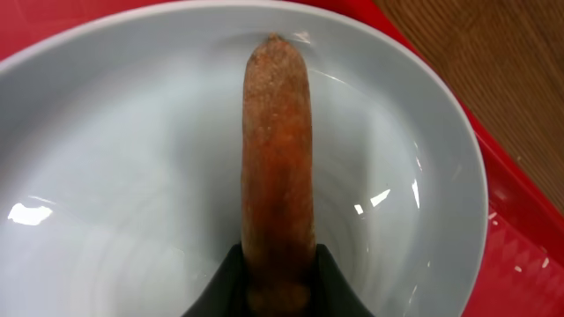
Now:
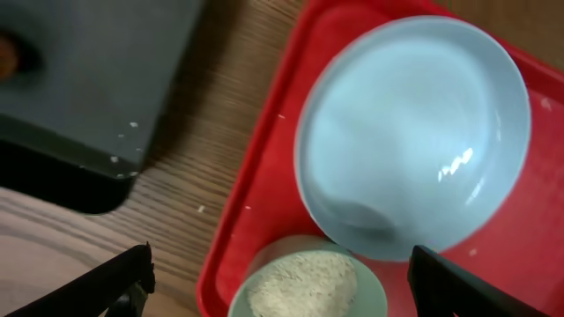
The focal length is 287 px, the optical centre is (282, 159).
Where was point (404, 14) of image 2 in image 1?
out of view
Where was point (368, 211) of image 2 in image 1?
out of view
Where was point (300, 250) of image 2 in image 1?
out of view
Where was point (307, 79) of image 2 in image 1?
out of view
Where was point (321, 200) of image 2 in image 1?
out of view
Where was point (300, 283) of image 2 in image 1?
out of view
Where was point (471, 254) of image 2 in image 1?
out of view
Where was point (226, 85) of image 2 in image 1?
out of view
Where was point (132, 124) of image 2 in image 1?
out of view
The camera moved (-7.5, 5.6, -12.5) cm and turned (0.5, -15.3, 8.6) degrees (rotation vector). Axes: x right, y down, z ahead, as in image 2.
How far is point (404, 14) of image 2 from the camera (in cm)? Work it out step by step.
In image 1: out of view, so can't triangulate
Estimated depth ~ 19.9 cm
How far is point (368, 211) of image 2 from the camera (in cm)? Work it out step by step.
In image 1: out of view, so can't triangulate
Estimated depth ~ 24.3 cm
